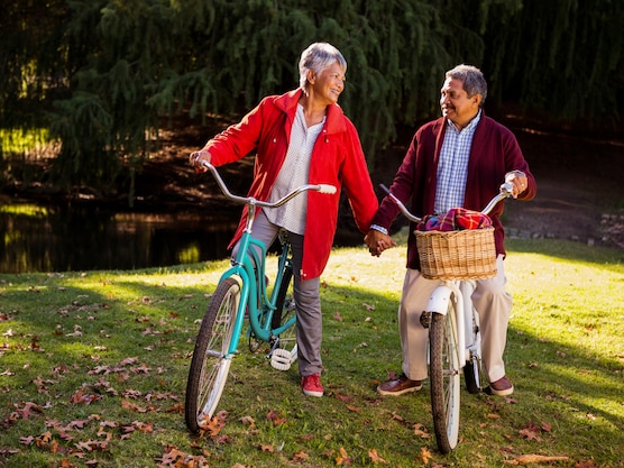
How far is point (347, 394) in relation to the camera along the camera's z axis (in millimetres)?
4919

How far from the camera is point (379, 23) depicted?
13006mm

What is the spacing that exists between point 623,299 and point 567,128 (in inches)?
494

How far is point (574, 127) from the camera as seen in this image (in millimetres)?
20393

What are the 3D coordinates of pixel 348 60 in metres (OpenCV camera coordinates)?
(0.52, -2.50, 12.29)

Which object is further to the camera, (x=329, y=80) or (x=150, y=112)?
(x=150, y=112)

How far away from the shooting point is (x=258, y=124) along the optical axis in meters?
4.37

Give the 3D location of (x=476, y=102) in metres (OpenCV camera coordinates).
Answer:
(0.85, -0.68, 4.41)

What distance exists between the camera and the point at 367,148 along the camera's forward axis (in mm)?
13771

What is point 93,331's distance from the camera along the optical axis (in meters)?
6.15

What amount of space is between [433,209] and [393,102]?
996cm

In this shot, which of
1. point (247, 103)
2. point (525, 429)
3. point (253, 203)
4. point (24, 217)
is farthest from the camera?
point (24, 217)

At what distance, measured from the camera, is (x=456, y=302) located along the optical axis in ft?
13.9

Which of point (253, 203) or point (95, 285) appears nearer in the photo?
point (253, 203)

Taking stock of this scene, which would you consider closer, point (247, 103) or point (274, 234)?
point (274, 234)

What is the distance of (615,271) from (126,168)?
967cm

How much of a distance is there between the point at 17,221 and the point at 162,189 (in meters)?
3.47

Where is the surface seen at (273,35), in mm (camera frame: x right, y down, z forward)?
(-548, -2813, 12099)

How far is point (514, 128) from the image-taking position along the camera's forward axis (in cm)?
2040

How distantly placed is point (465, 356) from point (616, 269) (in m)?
6.84

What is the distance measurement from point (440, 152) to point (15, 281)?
6335mm

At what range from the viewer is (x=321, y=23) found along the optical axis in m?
12.8

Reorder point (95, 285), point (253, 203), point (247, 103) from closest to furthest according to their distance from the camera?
1. point (253, 203)
2. point (95, 285)
3. point (247, 103)
